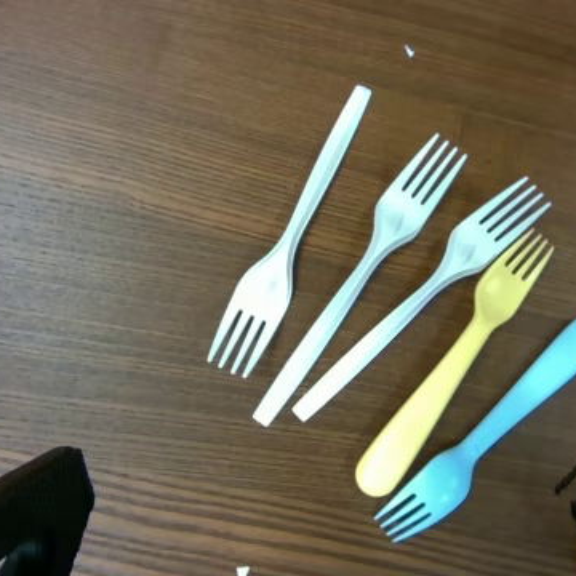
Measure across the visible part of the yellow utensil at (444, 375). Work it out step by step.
Actual span ≈ 16.4 cm
Edge pixels: (367, 492), (538, 235)
Apparent span = sqrt((538 - 367)^2 + (492 - 235)^2) = 309 px
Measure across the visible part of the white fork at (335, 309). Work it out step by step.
Actual span ≈ 17.7 cm
Edge pixels: (261, 421), (447, 143)
Apparent span = sqrt((447 - 261)^2 + (421 - 143)^2) = 334 px
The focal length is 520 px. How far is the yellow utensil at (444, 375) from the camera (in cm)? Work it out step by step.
Distance from the camera = focal length * actual span / apparent span = 520 * 16.4 / 309 = 27.6 cm
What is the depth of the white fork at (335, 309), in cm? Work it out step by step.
Distance from the camera = focal length * actual span / apparent span = 520 * 17.7 / 334 = 27.6 cm
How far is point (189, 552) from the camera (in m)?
0.237
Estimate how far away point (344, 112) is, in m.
0.278
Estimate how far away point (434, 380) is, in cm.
25.9
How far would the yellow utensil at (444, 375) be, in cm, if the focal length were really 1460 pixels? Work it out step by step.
Distance from the camera = focal length * actual span / apparent span = 1460 * 16.4 / 309 = 77.5 cm
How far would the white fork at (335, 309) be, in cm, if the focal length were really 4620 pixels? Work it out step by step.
Distance from the camera = focal length * actual span / apparent span = 4620 * 17.7 / 334 = 244.8 cm
